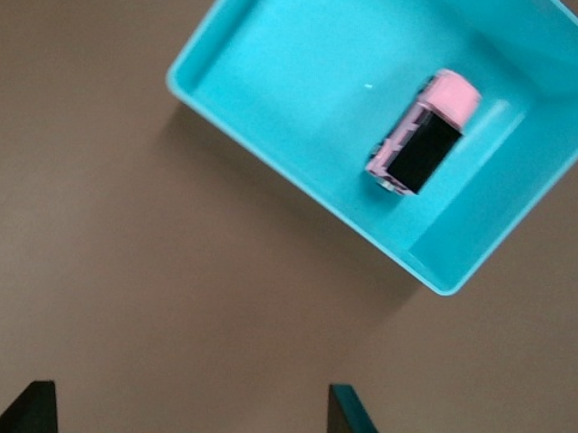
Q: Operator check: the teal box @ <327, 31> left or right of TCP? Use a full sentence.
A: The side of the gripper that the teal box @ <327, 31> is on is the right.
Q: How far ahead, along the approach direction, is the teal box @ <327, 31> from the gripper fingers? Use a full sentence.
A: The teal box @ <327, 31> lies ahead of the gripper tips, along the gripper axis, by 0.310 metres.
